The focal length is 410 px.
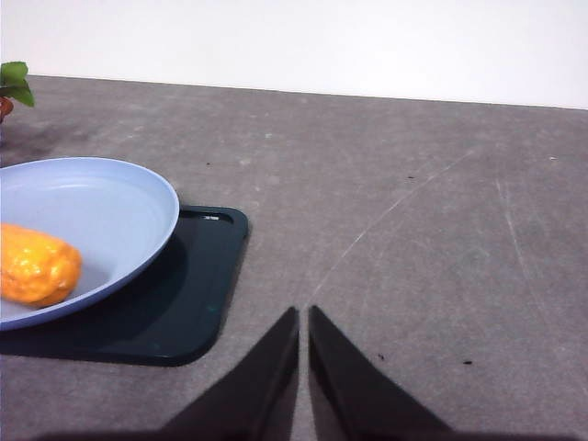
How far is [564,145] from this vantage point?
56.3 cm

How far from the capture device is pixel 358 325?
10.87 inches

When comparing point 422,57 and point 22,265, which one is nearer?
point 22,265

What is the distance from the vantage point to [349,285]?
0.309 m

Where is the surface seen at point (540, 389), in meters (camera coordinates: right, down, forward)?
(0.140, 0.099, 0.242)

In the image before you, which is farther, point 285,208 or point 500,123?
point 500,123

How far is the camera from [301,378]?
241 millimetres

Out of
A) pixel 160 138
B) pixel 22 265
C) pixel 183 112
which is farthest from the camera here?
pixel 183 112

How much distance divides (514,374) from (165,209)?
27.4cm

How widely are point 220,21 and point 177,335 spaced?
0.553 metres

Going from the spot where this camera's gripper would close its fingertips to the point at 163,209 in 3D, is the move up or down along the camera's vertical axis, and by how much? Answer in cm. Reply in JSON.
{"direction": "up", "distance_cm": 3.8}

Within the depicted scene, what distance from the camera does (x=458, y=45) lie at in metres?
0.658

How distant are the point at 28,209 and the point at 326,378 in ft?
1.186

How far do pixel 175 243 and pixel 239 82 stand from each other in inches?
17.50

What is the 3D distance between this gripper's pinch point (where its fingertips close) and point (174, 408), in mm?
139

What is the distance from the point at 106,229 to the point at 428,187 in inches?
12.47

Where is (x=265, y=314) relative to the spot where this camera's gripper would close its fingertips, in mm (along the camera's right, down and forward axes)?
(-25, 35, 157)

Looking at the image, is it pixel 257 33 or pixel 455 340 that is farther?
pixel 257 33

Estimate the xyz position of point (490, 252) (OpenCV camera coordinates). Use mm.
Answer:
(160, 28, 353)

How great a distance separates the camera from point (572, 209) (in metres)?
0.421

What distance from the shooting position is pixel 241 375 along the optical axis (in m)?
0.082

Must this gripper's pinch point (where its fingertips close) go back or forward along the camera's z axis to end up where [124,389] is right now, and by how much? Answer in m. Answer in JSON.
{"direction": "forward", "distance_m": 0.106}

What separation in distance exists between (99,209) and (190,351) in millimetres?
184

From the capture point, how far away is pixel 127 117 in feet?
1.869

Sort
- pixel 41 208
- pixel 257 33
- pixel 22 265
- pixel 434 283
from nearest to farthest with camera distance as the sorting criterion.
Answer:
pixel 22 265 < pixel 434 283 < pixel 41 208 < pixel 257 33

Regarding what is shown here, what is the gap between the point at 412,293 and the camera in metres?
0.305

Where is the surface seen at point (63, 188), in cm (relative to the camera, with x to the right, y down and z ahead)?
(-21.4, -2.7, 37.6)
